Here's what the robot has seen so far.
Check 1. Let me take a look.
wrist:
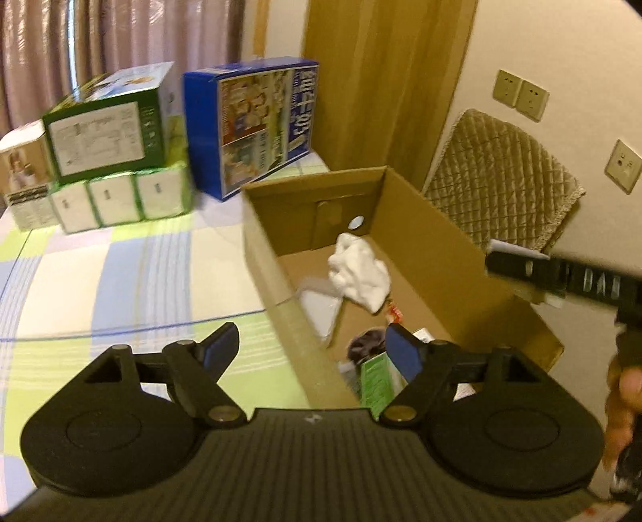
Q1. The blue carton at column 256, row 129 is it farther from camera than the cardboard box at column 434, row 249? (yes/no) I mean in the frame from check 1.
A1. yes

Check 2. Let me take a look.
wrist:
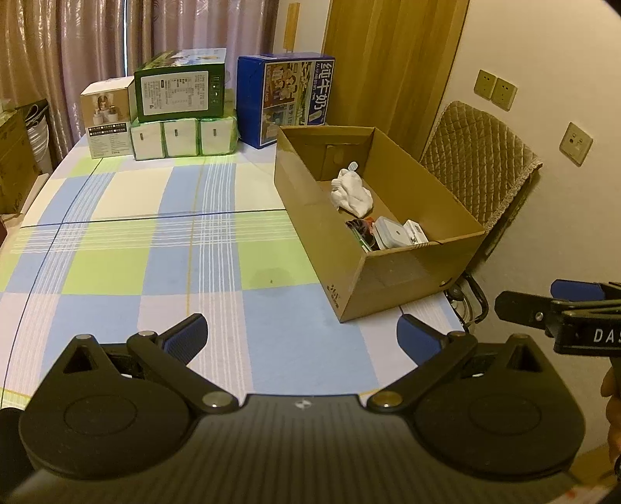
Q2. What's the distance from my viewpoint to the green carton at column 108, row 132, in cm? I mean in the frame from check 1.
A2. 33.7 centimetres or so.

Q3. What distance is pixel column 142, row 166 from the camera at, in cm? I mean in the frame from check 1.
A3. Roughly 39.7 centimetres from the viewpoint.

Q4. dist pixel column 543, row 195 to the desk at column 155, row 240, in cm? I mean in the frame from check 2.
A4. About 94.4 centimetres, straight-line.

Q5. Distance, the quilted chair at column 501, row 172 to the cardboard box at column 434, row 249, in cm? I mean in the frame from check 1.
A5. Roughly 46.2 centimetres in a straight line.

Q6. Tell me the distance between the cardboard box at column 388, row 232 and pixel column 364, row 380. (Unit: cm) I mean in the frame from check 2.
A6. 23.2 centimetres

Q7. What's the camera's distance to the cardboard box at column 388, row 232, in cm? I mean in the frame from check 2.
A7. Roughly 44.9 centimetres.

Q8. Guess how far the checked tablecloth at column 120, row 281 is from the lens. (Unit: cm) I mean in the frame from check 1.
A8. Maybe 36.5 centimetres.

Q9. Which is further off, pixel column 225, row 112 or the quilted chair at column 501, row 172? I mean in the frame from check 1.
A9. The quilted chair at column 501, row 172 is farther.

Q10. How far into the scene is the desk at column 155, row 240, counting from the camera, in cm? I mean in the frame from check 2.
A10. Close to 43.9 centimetres.

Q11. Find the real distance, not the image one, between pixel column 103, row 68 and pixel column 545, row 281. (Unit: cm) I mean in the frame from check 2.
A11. Best guess: 212.5 centimetres.

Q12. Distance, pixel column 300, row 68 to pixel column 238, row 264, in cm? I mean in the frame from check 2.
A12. Around 51.6 centimetres.

